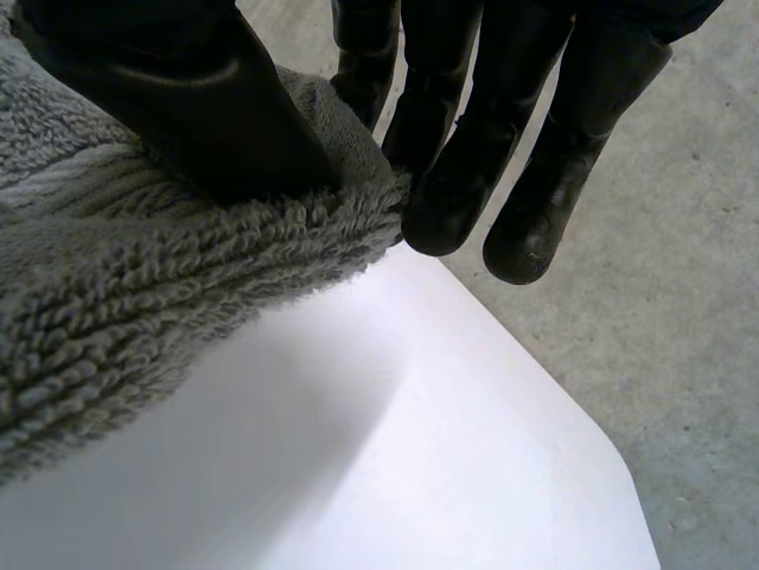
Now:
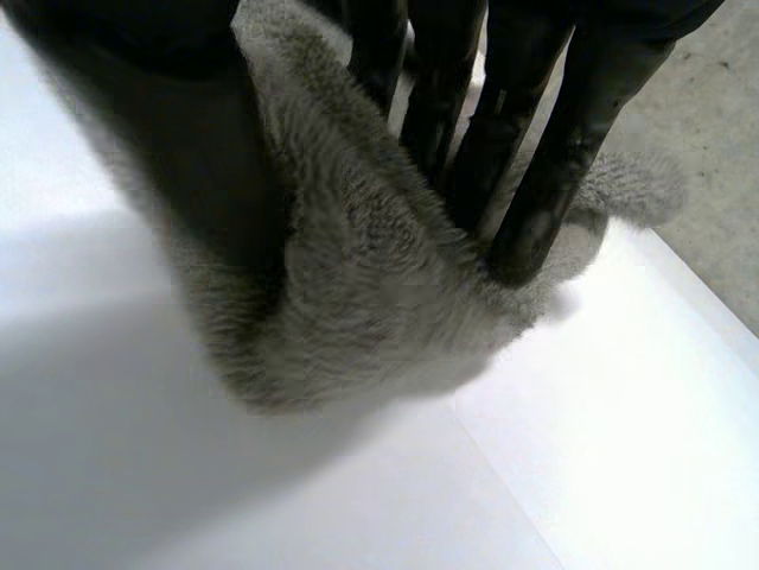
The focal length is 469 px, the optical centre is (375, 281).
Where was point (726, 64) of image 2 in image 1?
out of view
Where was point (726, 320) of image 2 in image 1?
[428, 267]
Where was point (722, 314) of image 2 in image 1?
[425, 261]
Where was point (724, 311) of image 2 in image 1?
[428, 259]
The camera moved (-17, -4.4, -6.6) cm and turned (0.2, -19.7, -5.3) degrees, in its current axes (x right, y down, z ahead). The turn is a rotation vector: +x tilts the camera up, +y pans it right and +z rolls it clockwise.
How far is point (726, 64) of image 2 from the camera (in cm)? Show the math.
In image 1: out of view, so can't triangulate
Depth ~ 51.2 cm
